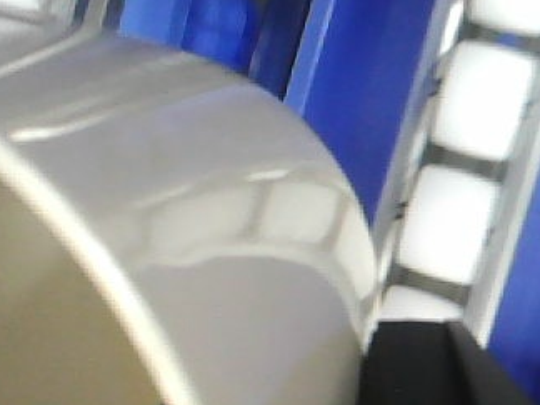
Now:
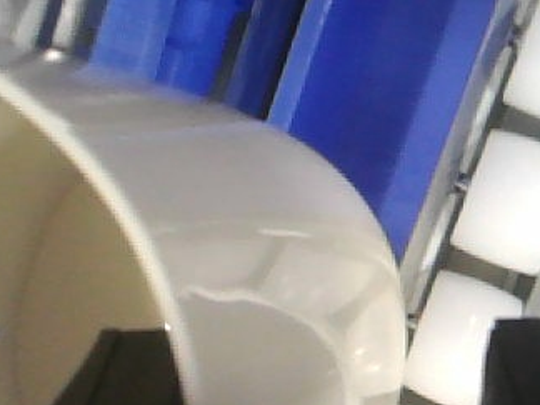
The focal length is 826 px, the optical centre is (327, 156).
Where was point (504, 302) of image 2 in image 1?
[449, 309]
